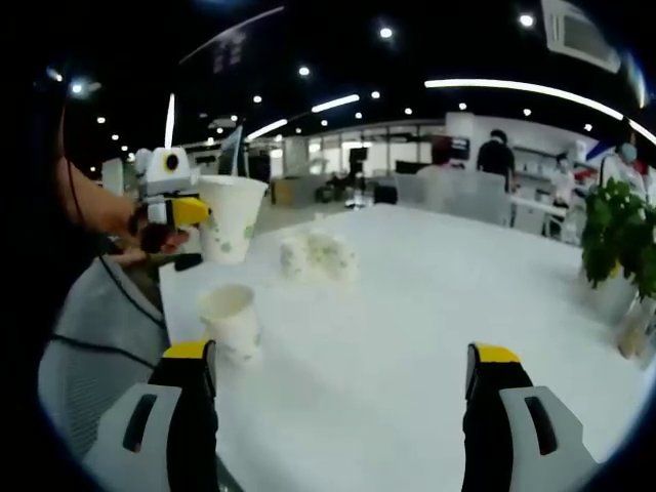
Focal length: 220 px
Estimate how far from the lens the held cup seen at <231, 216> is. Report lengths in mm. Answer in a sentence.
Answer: The held cup seen at <231, 216> appears at a camera distance of 173 mm.
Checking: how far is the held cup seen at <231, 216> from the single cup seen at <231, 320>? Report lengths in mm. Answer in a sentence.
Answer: Taking depth into account, the held cup seen at <231, 216> and the single cup seen at <231, 320> are 101 mm apart.
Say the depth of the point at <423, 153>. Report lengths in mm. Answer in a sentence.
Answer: From the viewpoint of this photo, the point at <423, 153> is 4752 mm away.
